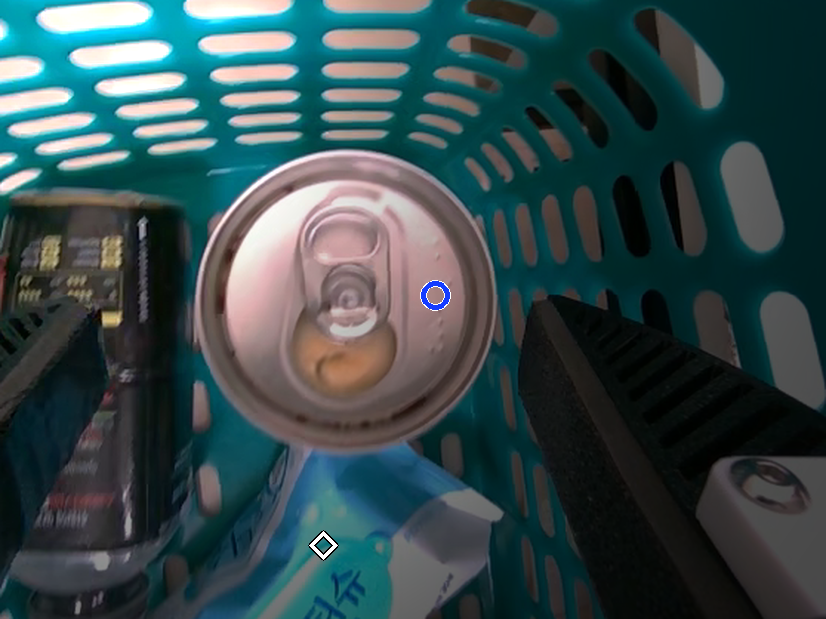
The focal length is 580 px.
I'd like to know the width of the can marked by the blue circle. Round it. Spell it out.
Six centimetres
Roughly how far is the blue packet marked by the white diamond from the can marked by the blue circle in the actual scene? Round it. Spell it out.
Thirteen centimetres
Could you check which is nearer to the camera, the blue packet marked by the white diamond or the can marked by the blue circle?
The can
